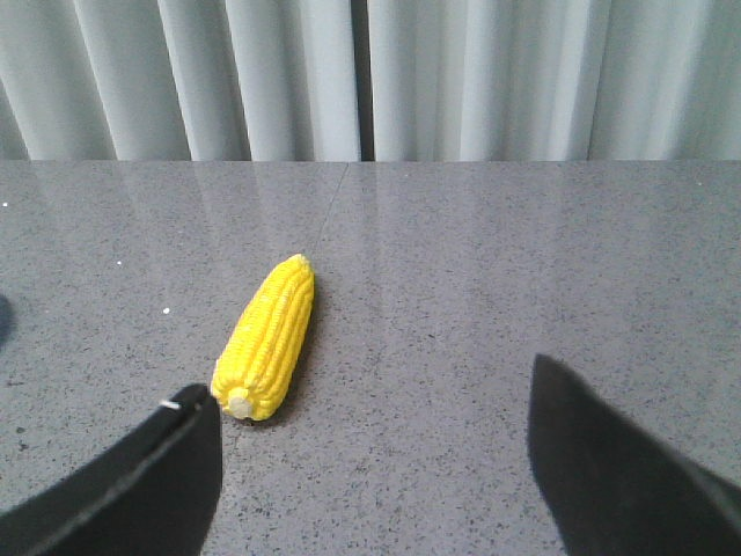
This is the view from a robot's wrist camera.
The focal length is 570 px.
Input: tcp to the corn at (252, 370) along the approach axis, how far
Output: 217mm.
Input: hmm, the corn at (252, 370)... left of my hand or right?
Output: Left.
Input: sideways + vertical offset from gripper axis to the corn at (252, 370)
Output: Left: 77mm, then down: 119mm.
